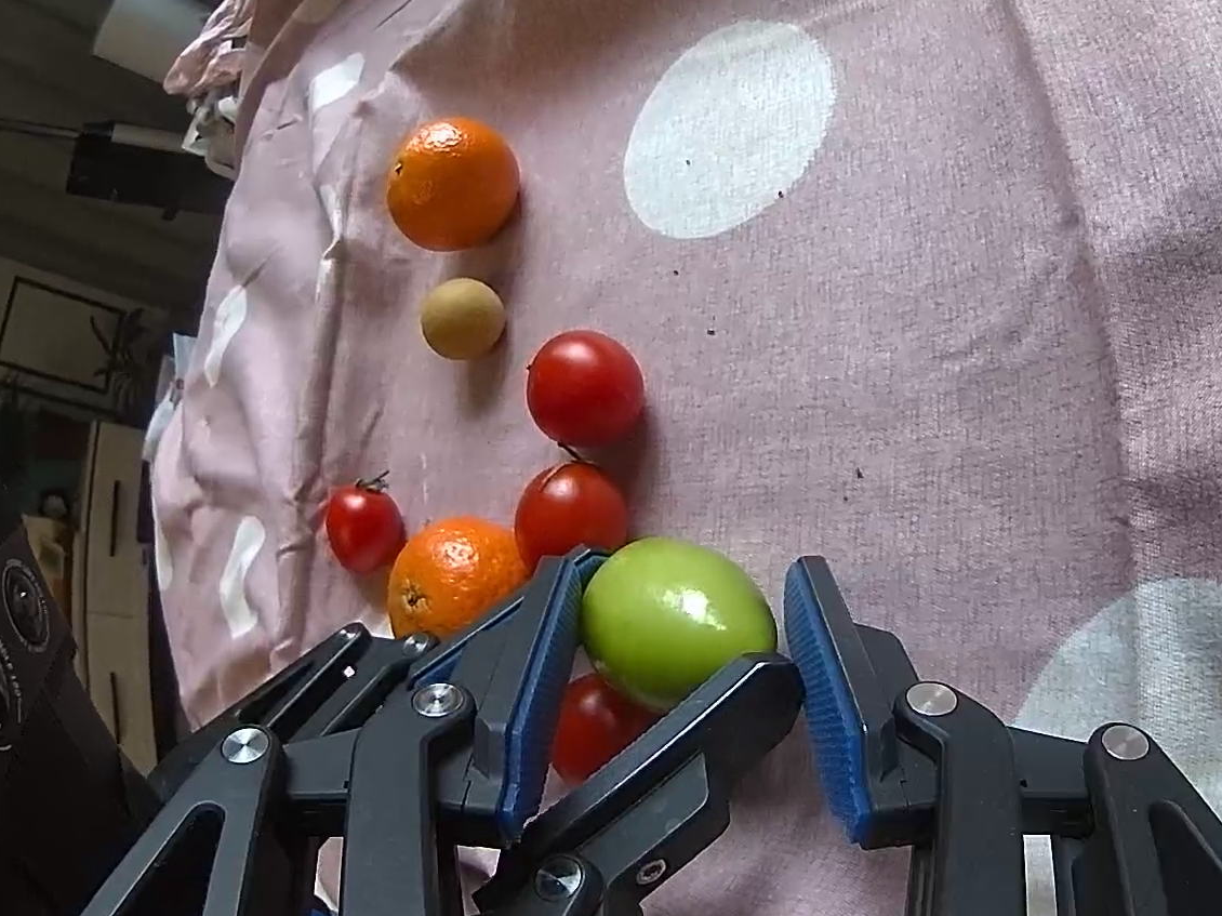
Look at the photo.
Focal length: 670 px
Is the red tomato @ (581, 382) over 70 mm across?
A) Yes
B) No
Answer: B
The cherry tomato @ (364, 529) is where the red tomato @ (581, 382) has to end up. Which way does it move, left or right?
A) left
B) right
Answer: A
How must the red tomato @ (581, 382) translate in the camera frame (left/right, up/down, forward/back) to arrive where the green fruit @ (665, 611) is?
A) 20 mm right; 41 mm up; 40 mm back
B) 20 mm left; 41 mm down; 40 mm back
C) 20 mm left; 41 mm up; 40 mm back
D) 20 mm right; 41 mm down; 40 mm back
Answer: D
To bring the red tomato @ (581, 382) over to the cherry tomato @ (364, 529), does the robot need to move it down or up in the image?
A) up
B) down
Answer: B
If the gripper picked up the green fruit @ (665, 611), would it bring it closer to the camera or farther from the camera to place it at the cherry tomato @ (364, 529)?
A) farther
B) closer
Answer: A
